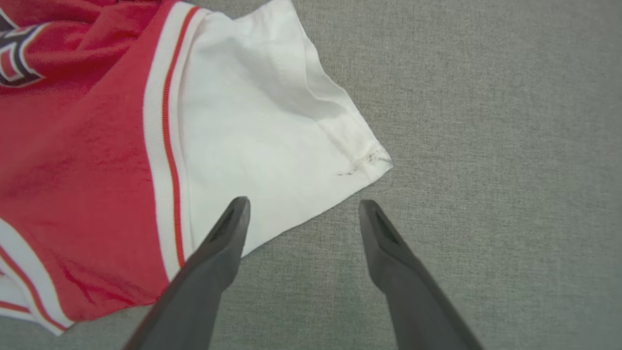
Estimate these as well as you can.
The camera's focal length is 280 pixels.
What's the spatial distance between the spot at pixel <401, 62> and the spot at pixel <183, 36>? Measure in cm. 12.7
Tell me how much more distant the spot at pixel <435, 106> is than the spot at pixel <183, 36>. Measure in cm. 4.0
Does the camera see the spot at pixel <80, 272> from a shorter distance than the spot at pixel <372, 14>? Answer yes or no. yes
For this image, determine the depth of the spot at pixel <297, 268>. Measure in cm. 14.6
